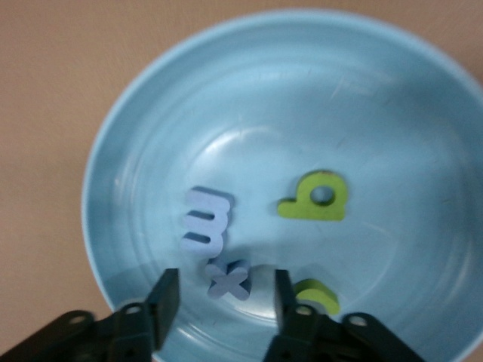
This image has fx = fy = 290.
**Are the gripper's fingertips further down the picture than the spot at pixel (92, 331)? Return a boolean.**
false

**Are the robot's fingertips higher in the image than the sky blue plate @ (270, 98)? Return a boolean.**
false

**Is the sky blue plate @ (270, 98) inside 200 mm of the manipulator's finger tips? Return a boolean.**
true

